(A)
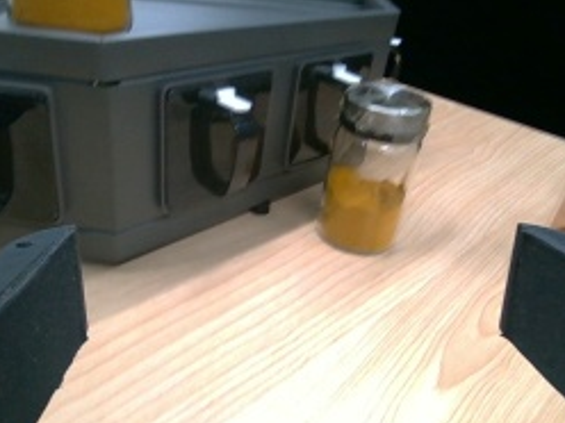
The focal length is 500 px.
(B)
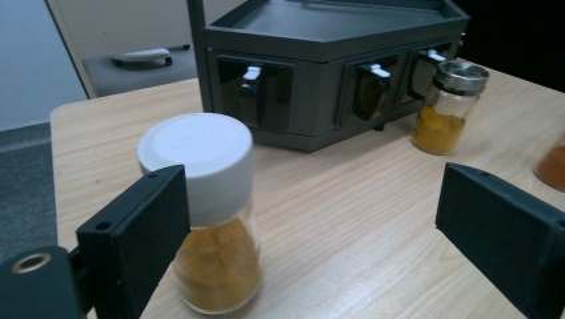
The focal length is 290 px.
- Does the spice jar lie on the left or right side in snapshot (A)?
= right
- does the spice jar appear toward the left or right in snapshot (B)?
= right
